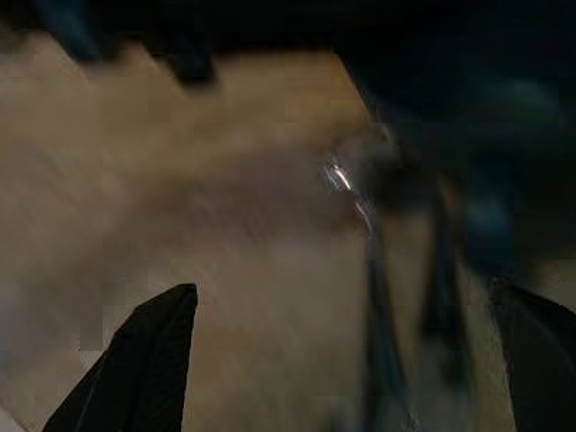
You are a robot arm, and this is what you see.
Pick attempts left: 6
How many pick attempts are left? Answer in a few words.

6 pick attempts

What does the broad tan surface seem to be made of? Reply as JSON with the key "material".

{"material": "wood"}

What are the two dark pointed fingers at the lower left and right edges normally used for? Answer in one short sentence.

They are normally used to grip and hold objects.

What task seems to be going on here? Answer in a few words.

Unclear; the view is too blurry

Find the difference in distance from the camera, point (34, 325) versus the spot near (391, 324).

7.9 centimeters

